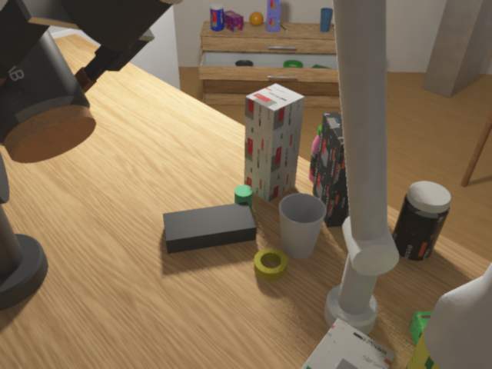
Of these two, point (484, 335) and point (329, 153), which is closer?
point (484, 335)

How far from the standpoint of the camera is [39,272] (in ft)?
2.041

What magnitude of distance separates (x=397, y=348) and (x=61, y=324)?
45.3 centimetres

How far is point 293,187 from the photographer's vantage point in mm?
824

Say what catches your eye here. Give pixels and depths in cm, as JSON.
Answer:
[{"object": "box", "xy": [208, 227], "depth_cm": 69.2}, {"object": "jar", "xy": [43, 106], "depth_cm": 34.0}]

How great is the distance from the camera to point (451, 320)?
364 mm

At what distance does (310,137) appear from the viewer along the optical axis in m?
2.277

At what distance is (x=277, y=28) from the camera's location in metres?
2.335

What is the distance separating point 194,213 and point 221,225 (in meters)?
0.054

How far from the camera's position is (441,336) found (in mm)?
371

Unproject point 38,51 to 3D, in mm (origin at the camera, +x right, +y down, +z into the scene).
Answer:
(-171, -109, 352)

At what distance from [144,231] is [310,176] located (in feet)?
1.089

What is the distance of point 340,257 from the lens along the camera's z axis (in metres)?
0.685

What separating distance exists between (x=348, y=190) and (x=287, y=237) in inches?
8.89

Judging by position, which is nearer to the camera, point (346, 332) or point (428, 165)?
point (346, 332)

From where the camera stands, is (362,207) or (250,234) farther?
(250,234)

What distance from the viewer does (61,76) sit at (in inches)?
14.08

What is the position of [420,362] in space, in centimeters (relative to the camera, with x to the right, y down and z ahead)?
(16.8, 17.2, 41.2)
